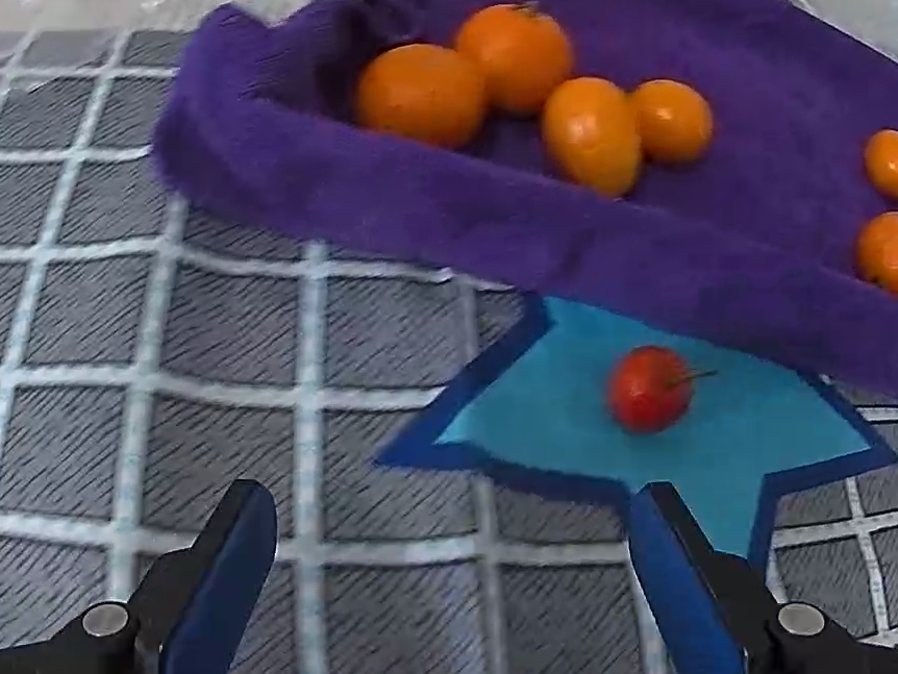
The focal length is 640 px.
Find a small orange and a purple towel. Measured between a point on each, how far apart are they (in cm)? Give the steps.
Small orange: pixel (425, 94), depth ≈ 18.2 cm
Purple towel: pixel (732, 249), depth ≈ 16.5 cm
Difference in the image plane ≈ 9.8 cm
Depth difference = 18.2 - 16.5 = 1.7 cm
Straight-line distance = sqrt(difference in the image plane^2 + depth difference^2) = sqrt(9.8^2 + 1.7^2) = 9.9 cm
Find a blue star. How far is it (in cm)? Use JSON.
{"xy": [524, 419], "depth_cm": 16.5}
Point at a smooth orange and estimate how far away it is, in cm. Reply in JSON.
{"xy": [588, 122], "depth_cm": 19.1}
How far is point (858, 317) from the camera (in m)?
0.17
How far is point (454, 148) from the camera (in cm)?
19.4
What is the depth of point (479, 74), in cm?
19.9
